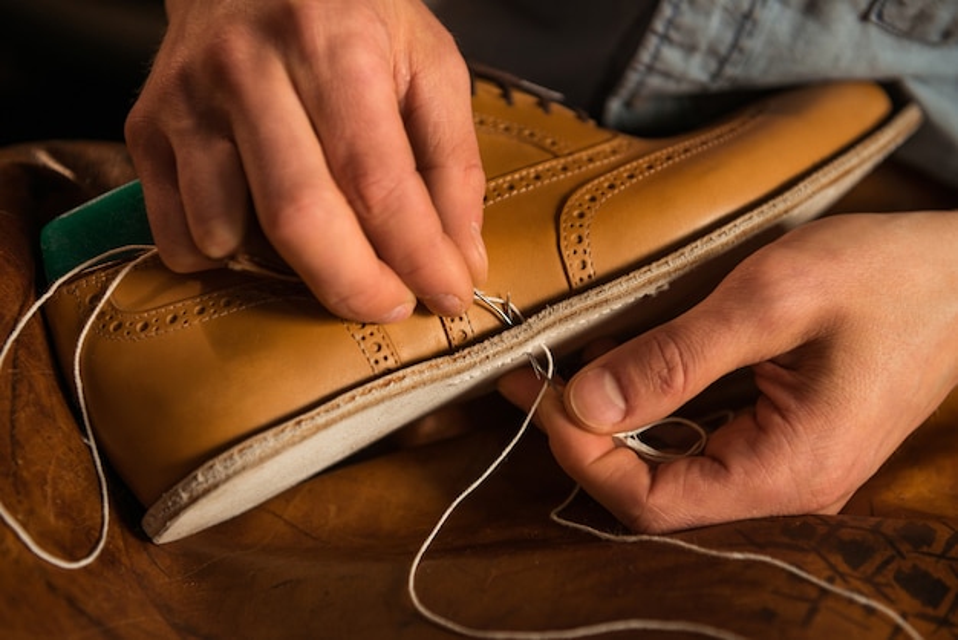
**Question:** Give me the depth of the tan leather shoe at pixel [548, 245]. A rough figure will do.
**Answer:** 43 centimeters

**Question:** How wide does the hand have to open to take the tan leather shoe at pixel [548, 245]? A rough figure will do.
**Answer:** 10 centimeters

**Question:** How long is the white rubber sole please? A rough figure will do.
**Answer:** 28 centimeters

**Question:** distance from camera to the white rubber sole? A rough figure will do.
**Answer:** 41 centimeters

**Question:** Length of the tan leather shoe at pixel [548, 245]? A rough figure will do.
**Answer:** 29 centimeters

